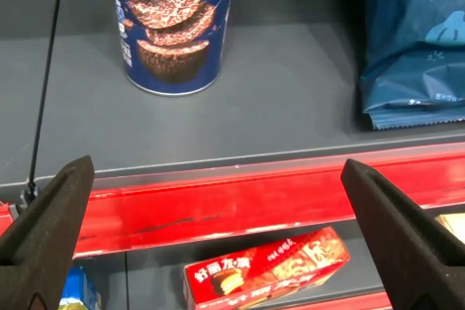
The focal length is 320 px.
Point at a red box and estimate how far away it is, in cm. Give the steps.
Pixel: (267, 272)
Endpoints: (192, 295), (347, 252)
Span in the image = √((347 − 192)² + (295 − 252)²) = 161 px
True span ≈ 23.8 cm
Distance from the camera = focal length × true span ÷ span in the image = 320 × 23.8 ÷ 161 = 47.3 cm
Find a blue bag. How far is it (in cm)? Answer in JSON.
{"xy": [436, 59], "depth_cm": 17.8}
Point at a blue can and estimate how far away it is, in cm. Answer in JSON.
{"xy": [172, 36], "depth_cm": 18.5}
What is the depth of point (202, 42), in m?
0.190
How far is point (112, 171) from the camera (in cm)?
17.7
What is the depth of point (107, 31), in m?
0.251
